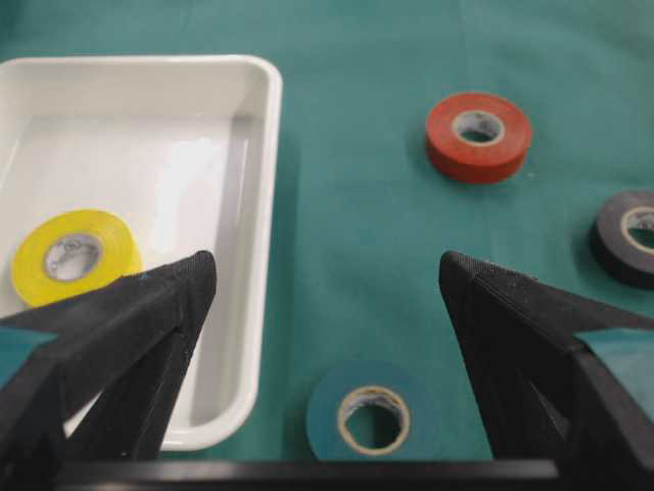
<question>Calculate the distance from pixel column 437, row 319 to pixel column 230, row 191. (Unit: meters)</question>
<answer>0.171 meters</answer>
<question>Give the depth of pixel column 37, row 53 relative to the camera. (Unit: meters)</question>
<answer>0.565 meters</answer>
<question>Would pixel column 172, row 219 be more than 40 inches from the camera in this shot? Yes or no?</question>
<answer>no</answer>
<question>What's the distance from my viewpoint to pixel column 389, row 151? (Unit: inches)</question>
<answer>19.0 inches</answer>
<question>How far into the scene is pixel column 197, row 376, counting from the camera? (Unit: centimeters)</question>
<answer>37.9 centimeters</answer>
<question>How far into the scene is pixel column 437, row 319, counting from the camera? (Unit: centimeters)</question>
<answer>39.8 centimeters</answer>
